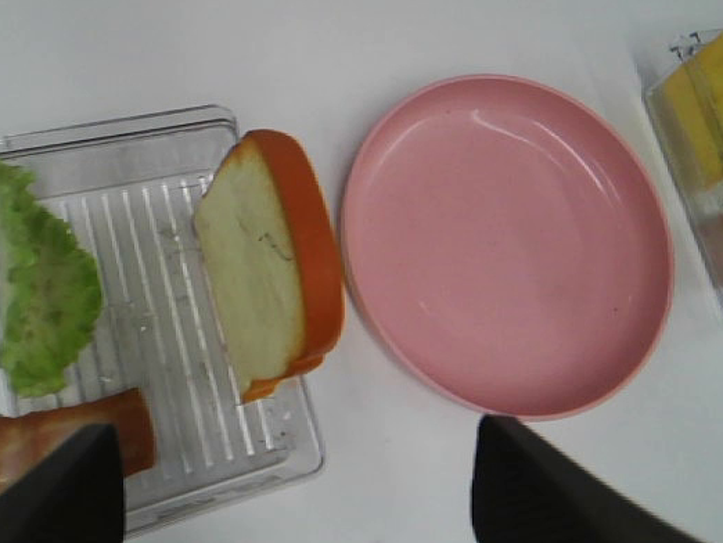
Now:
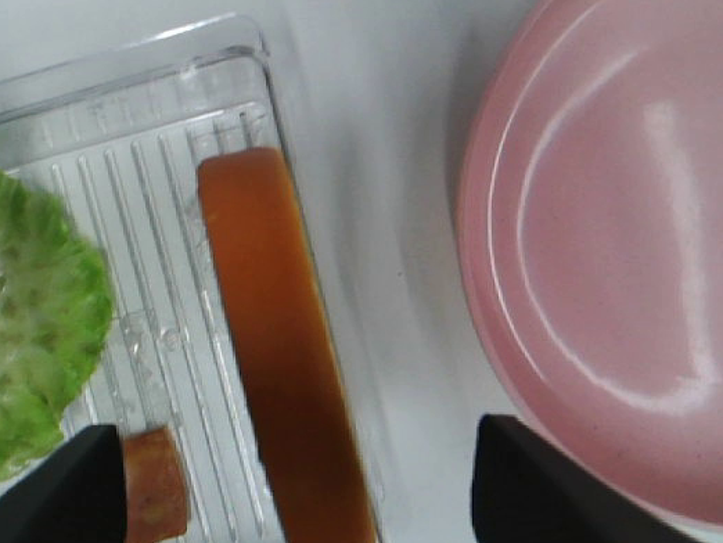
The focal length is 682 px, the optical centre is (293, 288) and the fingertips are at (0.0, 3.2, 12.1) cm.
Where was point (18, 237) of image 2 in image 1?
[38, 242]
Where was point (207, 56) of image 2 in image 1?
[199, 124]
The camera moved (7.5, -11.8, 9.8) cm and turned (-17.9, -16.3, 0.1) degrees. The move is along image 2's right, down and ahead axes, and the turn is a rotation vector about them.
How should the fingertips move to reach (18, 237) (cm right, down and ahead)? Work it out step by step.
In image 1: (38, 242)
Lens distortion: small
Without the rotation = (38, 242) rotated by (17.9, 16.3, -0.1) degrees = (234, 25)
Shift in x = 234 - 18 = 216 px
Pixels from centre = 234 - 293 = -59 px
Depth = (focal length * move right - pixels from centre * move ahead) / shift = (682 * 7.5 - (-59) * 9.8) / 216 = (5115 - (-578.2)) / 216 = 5693.2 / 216 = 26.4 cm
Right of the camera = (x - centre x) * depth / focal length = (18 - 293) * 26.4 / 682 = -10.6 cm
Down from the camera = (y - centre y) * depth / focal length = (237 - 288) * 26.4 / 682 = -2.0 cm
From the fingertips = (right, down, depth) - fingertips = (-10.6, -2.0, 26.4) - (0.0, 3.2, 12.1) = (-10.6, -5.2, 14.3) cm
Is that point where the fingertips would close? no
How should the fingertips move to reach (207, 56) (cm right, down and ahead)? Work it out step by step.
In image 1: (199, 124)
Lens distortion: small
Without the rotation = (199, 124) rotated by (17.9, 16.3, -0.1) degrees = (396, -130)
Shift in x = 396 - 207 = 189 px
Pixels from centre = 396 - 293 = 103 px
Depth = (focal length * move right - pixels from centre * move ahead) / shift = (682 * 7.5 - 103 * 9.8) / 189 = (5115 - 1009.4) / 189 = 4105.6 / 189 = 21.7 cm
Right of the camera = (x - centre x) * depth / focal length = (207 - 293) * 21.7 / 682 = -2.7 cm
Down from the camera = (y - centre y) * depth / focal length = (56 - 288) * 21.7 / 682 = -7.4 cm
From the fingertips = (right, down, depth) - fingertips = (-2.7, -7.4, 21.7) - (0.0, 3.2, 12.1) = (-2.7, -10.6, 9.6) cm
Is that point where the fingertips would close? no
